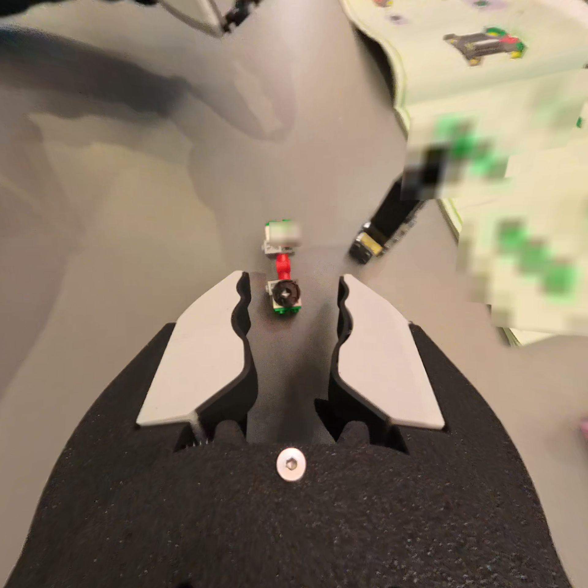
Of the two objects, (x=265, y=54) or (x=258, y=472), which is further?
(x=265, y=54)

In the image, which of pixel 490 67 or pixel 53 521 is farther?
pixel 490 67

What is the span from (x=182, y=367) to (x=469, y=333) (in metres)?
0.166

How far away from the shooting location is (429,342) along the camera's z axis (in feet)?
0.276

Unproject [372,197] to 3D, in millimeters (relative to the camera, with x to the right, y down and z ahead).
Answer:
(58, -71, 181)

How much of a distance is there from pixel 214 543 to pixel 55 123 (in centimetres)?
29.3

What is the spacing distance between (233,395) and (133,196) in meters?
0.179

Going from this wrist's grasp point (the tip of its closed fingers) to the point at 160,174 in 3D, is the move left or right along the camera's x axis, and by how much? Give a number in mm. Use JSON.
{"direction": "left", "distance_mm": 99}

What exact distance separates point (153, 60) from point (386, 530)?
32.8 cm

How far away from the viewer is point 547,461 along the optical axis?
0.450 feet

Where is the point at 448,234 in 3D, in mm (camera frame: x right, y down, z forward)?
(109, -42, 174)

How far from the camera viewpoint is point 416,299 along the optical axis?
16.1 centimetres

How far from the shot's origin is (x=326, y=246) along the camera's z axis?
171mm

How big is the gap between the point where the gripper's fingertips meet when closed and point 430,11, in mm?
295

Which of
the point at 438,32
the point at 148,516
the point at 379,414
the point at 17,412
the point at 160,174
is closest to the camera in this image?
the point at 148,516

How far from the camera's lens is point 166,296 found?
16.0cm

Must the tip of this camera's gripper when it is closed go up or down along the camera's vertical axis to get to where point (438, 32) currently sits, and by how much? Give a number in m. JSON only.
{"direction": "up", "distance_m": 0.208}

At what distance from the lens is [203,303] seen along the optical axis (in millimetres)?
101

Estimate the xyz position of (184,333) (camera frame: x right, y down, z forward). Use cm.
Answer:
(-3.8, 1.4, 8.6)

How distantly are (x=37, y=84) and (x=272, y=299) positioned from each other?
273 millimetres

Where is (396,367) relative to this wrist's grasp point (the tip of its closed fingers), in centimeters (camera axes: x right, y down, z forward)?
(3.1, 3.2, -6.9)

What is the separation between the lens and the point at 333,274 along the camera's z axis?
0.543ft

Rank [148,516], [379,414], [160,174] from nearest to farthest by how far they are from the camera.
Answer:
1. [148,516]
2. [379,414]
3. [160,174]

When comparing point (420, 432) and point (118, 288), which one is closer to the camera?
point (420, 432)

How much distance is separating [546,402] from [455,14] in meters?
0.327

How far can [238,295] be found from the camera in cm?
10.5

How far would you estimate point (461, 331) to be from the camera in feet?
0.512
